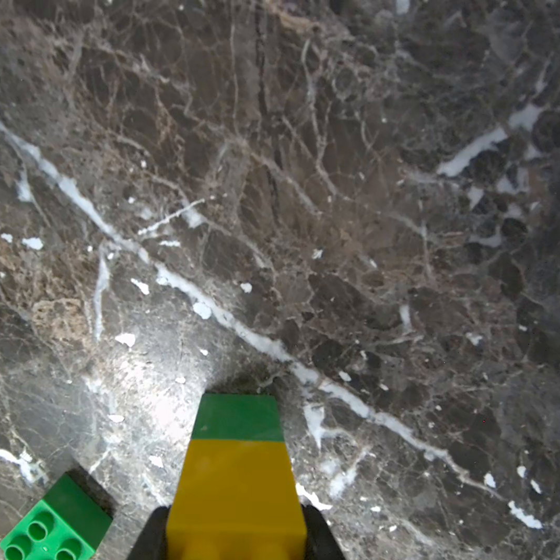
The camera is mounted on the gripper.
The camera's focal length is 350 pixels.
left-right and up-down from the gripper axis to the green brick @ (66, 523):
7.1 centimeters to the left and 5.1 centimeters down
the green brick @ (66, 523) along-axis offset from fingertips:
3.6 centimeters
